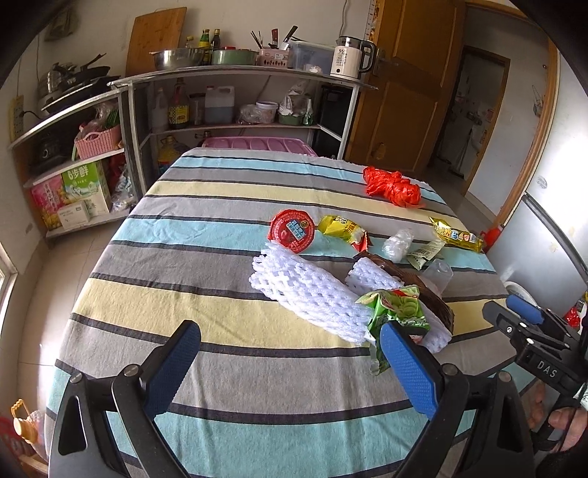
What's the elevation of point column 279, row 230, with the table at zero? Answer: 2.3 cm
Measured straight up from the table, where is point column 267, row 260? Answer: 3.2 cm
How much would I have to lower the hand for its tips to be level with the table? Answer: 4.6 cm
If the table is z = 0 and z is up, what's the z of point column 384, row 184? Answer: 2.9 cm
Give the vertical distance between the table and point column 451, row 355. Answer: 0.0 cm
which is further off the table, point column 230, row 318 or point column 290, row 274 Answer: point column 290, row 274
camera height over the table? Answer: 16.2 cm
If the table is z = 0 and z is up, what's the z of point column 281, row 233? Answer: 2.1 cm
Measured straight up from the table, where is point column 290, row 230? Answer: 2.3 cm
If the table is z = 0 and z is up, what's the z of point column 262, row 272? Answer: 2.5 cm
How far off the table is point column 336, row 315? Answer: 3.0 cm
